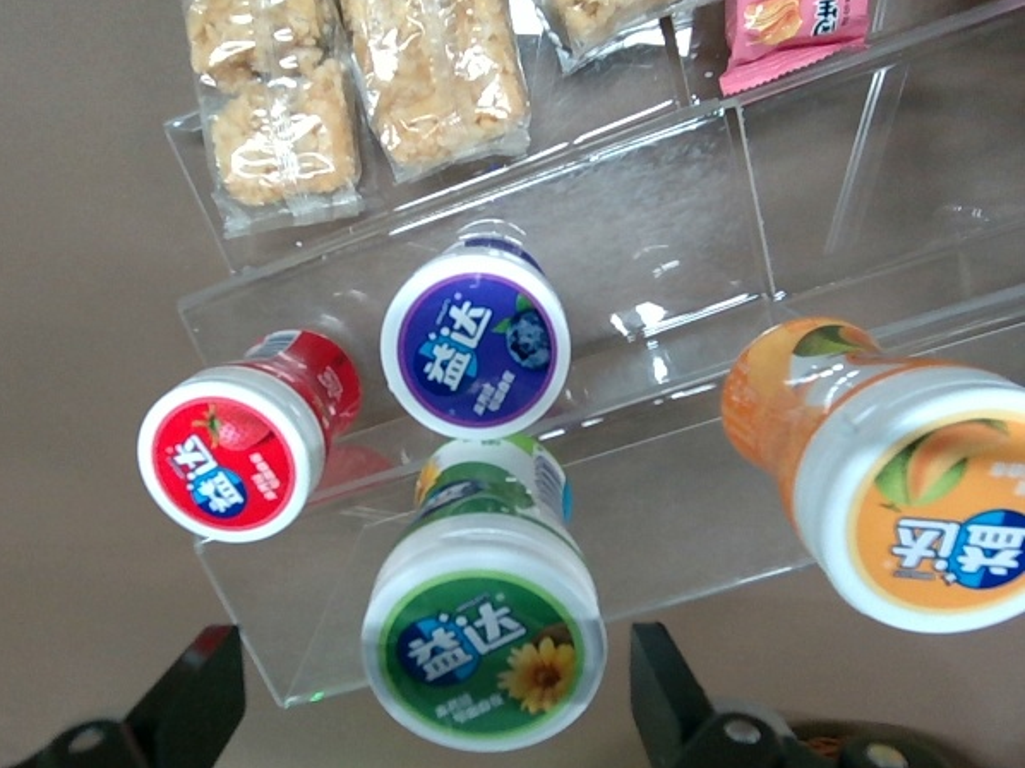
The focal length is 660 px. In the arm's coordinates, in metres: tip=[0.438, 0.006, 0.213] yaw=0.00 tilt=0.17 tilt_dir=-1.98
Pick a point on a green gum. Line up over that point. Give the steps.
Green gum: pixel (480, 635)
Going straight down, the gripper lands at: (442, 630)
Error right in the image ≈ 0.010 m
Error up in the image ≈ 0.005 m
Image right, in the arm's axes = (cos(yaw), sin(yaw)) = (cos(0.00), sin(0.00)) = (1.000, 0.000)
Image up, in the arm's axes = (-sin(yaw), cos(yaw)) = (0.000, 1.000)
Move = error right × image right + error up × image up = 0.010 × (1.000, 0.000) + 0.005 × (0.000, 1.000) = (0.010, 0.005) m
Goal = tip + move = (0.438, 0.006) + (0.010, 0.005) = (0.448, 0.011) m
Length of the move = √(0.010² + 0.005²) = 0.011 m
Lined up already (within 0.02 m)? 0.011 < 0.02, so yes
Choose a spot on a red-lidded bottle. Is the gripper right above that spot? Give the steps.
Red-lidded bottle: pixel (225, 458)
Going straight down, the gripper lands at: (442, 630)
Error right in the image ≈ -0.073 m
Error up in the image ≈ 0.023 m
Image right, in the arm's axes = (cos(yaw), sin(yaw)) = (cos(0.00), sin(0.00)) = (1.000, 0.000)
Image up, in the arm's axes = (-sin(yaw), cos(yaw)) = (0.000, 1.000)
Move = error right × image right + error up × image up = -0.073 × (1.000, 0.000) + 0.023 × (0.000, 1.000) = (-0.073, 0.023) m
Goal = tip + move = (0.438, 0.006) + (-0.073, 0.023) = (0.365, 0.029) m
Length of the move = √((-0.073)² + 0.023²) = 0.077 m
Lined up (within 0.02 m)? 0.077 ≥ 0.02, so no
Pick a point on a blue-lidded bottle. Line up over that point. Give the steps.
Blue-lidded bottle: pixel (477, 355)
Going straight down, the gripper lands at: (442, 630)
Error right in the image ≈ 0.005 m
Error up in the image ≈ 0.054 m
Image right, in the arm's axes = (cos(yaw), sin(yaw)) = (cos(0.00), sin(0.00)) = (1.000, 0.000)
Image up, in the arm's axes = (-sin(yaw), cos(yaw)) = (0.000, 1.000)
Move = error right × image right + error up × image up = 0.005 × (1.000, 0.000) + 0.054 × (0.000, 1.000) = (0.005, 0.054) m
Goal = tip + move = (0.438, 0.006) + (0.005, 0.054) = (0.443, 0.060) m
Length of the move = √(0.005² + 0.054²) = 0.054 m
Lined up already (within 0.02 m)? 0.054 ≥ 0.02, so no
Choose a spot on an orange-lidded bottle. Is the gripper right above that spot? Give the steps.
Orange-lidded bottle: pixel (923, 506)
Going straight down, the gripper lands at: (442, 630)
Error right in the image ≈ 0.098 m
Error up in the image ≈ 0.036 m
Image right, in the arm's axes = (cos(yaw), sin(yaw)) = (cos(0.00), sin(0.00)) = (1.000, 0.000)
Image up, in the arm's axes = (-sin(yaw), cos(yaw)) = (0.000, 1.000)
Move = error right × image right + error up × image up = 0.098 × (1.000, 0.000) + 0.036 × (0.000, 1.000) = (0.098, 0.036) m
Goal = tip + move = (0.438, 0.006) + (0.098, 0.036) = (0.536, 0.042) m
Length of the move = √(0.098² + 0.036²) = 0.104 m
Lined up (within 0.02 m)? 0.104 ≥ 0.02, so no
